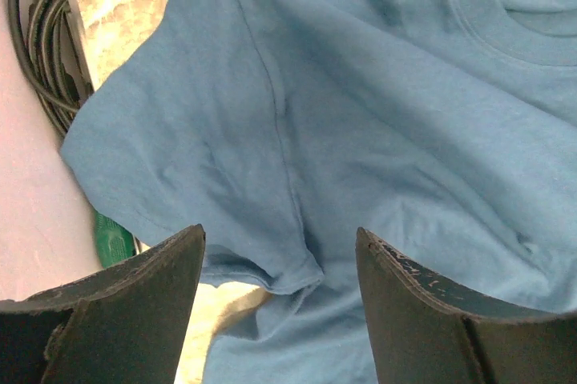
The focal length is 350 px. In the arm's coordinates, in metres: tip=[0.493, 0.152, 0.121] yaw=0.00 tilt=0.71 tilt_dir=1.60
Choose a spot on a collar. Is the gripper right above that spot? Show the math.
Collar: at (563, 39)
Spot straight below the gripper: (287, 196)
Error right in the image ≈ 0.180 m
Error up in the image ≈ 0.107 m
Image right, in the arm's axes = (cos(yaw), sin(yaw)) = (cos(0.00), sin(0.00)) = (1.000, 0.000)
Image up, in the arm's axes = (-sin(yaw), cos(yaw)) = (0.000, 1.000)
Move = error right * image right + error up * image up = 0.180 * (1.000, 0.000) + 0.107 * (0.000, 1.000) = (0.180, 0.107) m
Goal = tip + move = (0.493, 0.152) + (0.180, 0.107) = (0.673, 0.259) m
Distance to move = sqrt(0.180^2 + 0.107^2) = 0.209 m
Lined up (within 0.02 m)? 0.209 >= 0.02, so no
